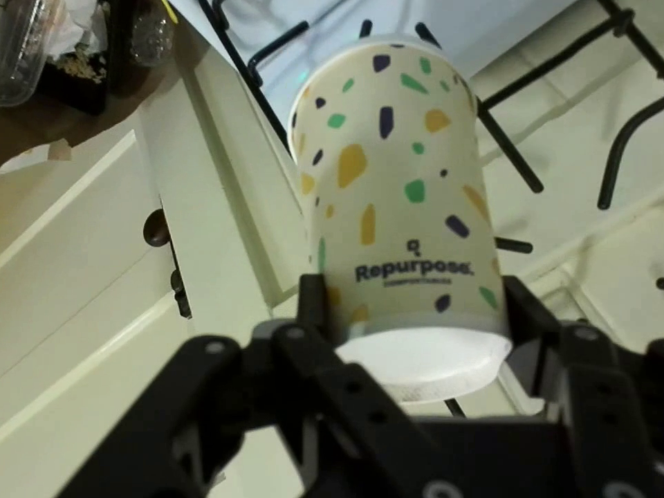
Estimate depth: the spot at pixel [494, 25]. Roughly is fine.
approx. 0.41 m

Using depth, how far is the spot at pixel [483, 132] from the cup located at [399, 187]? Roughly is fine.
approx. 0.32 m

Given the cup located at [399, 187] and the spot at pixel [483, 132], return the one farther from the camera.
the spot at pixel [483, 132]

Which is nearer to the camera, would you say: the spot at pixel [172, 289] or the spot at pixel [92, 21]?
the spot at pixel [92, 21]

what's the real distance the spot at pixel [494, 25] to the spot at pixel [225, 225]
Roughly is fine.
approx. 0.32 m

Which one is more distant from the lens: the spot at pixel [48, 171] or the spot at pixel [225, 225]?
the spot at pixel [48, 171]

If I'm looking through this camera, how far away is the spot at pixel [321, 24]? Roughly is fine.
approx. 0.47 m

